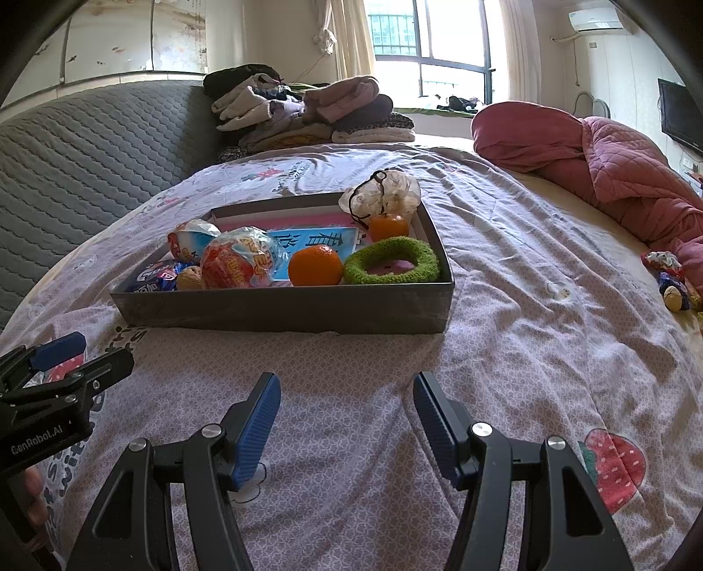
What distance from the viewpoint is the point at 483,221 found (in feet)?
0.942

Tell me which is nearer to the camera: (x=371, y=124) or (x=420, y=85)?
(x=371, y=124)

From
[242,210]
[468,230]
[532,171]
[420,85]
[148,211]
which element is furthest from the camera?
[420,85]

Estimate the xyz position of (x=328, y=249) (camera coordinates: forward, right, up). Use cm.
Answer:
(19.2, -1.4, 4.2)

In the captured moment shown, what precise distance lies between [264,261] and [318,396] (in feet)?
0.355

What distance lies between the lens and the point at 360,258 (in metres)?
0.209

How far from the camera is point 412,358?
0.152 metres

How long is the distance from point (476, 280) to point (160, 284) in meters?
0.277

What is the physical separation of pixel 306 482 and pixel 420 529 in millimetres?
54

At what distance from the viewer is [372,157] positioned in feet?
1.962

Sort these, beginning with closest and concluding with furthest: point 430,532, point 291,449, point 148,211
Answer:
point 430,532, point 291,449, point 148,211

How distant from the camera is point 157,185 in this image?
775mm

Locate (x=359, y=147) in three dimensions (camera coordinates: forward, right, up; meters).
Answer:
(0.758, 0.035, 0.515)

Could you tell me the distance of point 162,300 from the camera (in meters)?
0.178

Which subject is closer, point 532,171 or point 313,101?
point 532,171

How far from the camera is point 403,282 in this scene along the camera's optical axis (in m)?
0.166

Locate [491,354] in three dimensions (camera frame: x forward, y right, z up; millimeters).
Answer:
(143, 85, -28)

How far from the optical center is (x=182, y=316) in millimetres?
185

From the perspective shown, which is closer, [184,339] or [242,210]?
[184,339]

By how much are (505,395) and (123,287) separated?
332 mm

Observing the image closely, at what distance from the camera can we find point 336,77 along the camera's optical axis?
1.931 meters

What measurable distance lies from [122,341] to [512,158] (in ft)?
3.020

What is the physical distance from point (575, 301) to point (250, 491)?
0.265 m
